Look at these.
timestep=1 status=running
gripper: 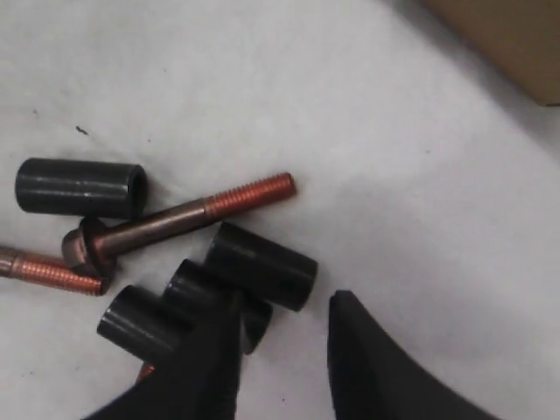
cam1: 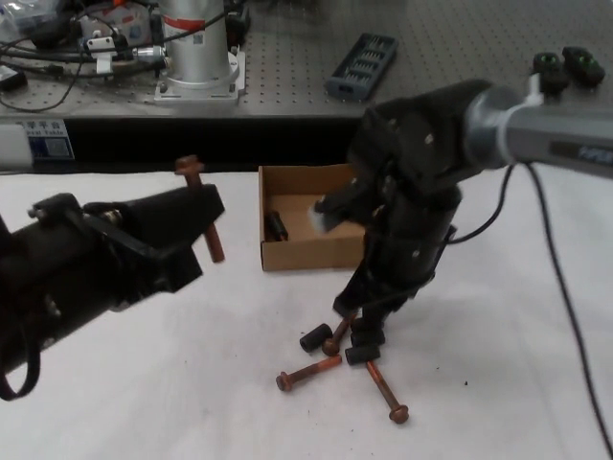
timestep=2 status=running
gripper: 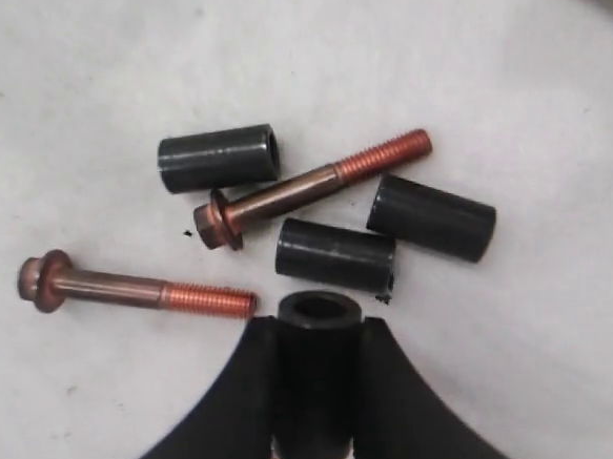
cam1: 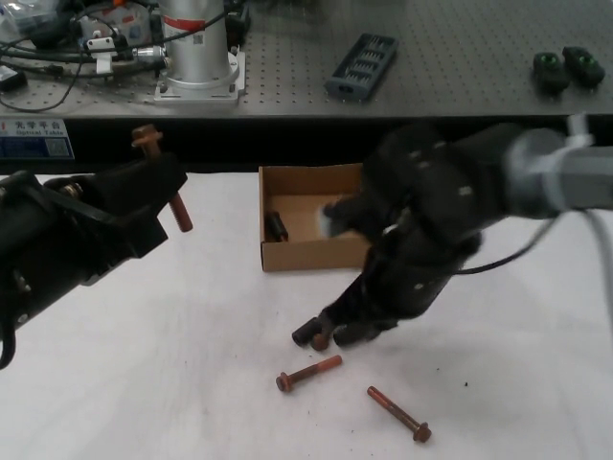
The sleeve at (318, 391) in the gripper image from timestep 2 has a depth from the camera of 4.1 inches.
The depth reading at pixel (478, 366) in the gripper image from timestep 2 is 6.4 inches.
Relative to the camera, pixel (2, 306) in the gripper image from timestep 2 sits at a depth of 7.1 inches.
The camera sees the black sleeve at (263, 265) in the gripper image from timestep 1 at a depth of 5.1 inches.
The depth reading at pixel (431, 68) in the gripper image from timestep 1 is 5.0 inches.
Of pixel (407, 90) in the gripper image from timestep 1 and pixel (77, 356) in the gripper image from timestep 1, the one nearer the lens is pixel (407, 90) in the gripper image from timestep 1.
